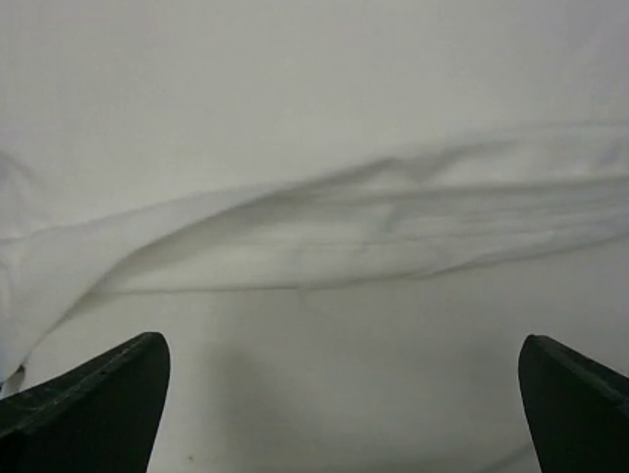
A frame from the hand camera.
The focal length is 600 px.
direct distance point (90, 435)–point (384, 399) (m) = 0.113
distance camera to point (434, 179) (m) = 0.201
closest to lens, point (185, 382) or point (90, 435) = point (90, 435)
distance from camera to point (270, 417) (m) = 0.202
